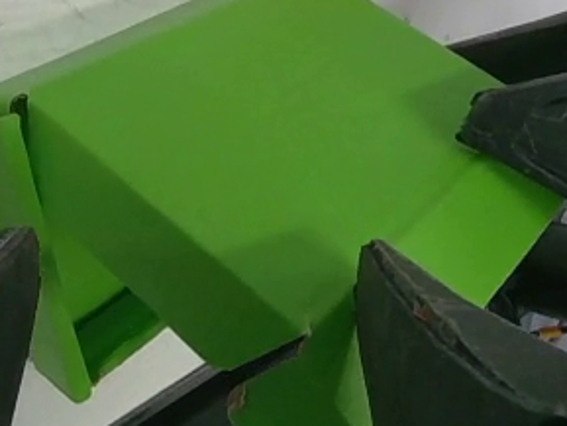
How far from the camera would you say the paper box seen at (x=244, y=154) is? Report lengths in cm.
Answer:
17.0 centimeters.
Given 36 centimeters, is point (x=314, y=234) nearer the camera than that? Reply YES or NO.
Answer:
YES.
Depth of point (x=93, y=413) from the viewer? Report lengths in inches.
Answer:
9.3 inches.
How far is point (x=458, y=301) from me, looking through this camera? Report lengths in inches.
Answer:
4.3 inches.
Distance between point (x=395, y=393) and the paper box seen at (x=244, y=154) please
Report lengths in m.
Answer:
0.071 meters.
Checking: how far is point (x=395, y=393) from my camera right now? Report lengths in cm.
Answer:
11.6 centimeters.
